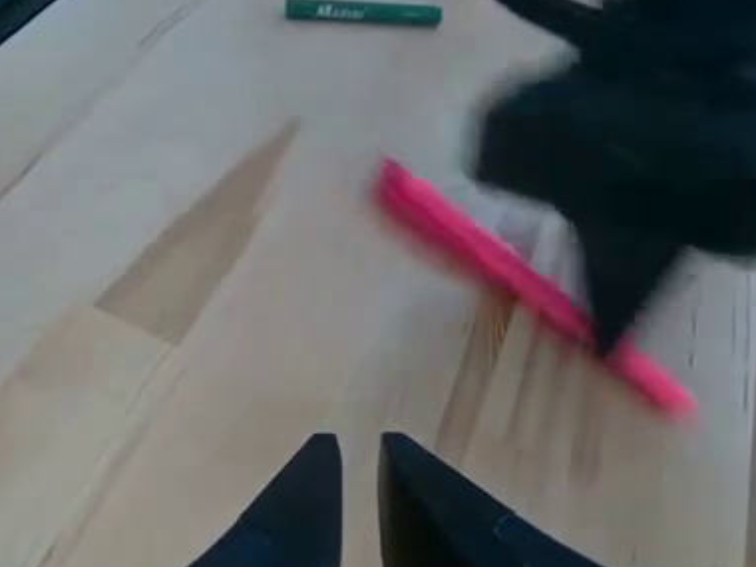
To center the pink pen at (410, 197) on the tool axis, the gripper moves 3.2 cm right and 2.3 cm up.
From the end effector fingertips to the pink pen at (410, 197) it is 15.6 cm.
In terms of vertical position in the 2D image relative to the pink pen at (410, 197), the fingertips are further down.
